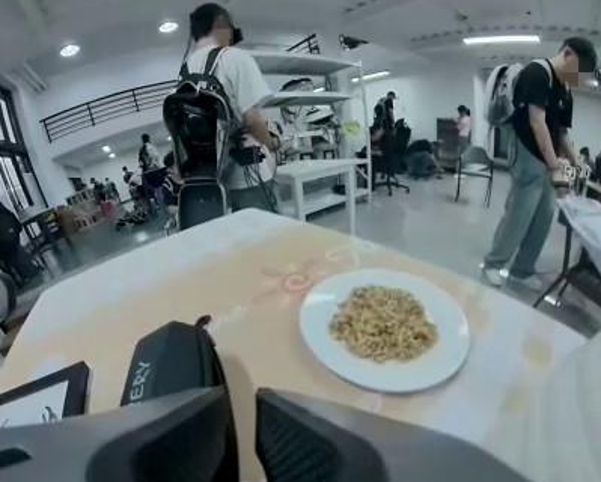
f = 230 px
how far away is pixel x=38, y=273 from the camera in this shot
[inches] 67.1 in
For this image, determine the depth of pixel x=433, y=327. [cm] 17.7 cm
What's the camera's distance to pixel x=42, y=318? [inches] 8.6 in
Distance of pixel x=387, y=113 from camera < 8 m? Yes
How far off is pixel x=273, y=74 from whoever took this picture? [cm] 243.5 cm
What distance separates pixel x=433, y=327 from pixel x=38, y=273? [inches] 149.0 in
